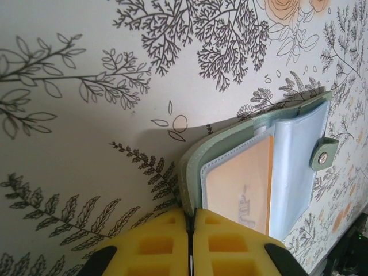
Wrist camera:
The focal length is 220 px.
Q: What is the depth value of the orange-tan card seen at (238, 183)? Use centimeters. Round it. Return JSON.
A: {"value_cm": 11}
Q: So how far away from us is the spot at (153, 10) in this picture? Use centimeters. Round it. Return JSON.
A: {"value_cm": 7}
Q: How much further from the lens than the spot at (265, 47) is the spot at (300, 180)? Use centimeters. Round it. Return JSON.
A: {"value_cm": 5}
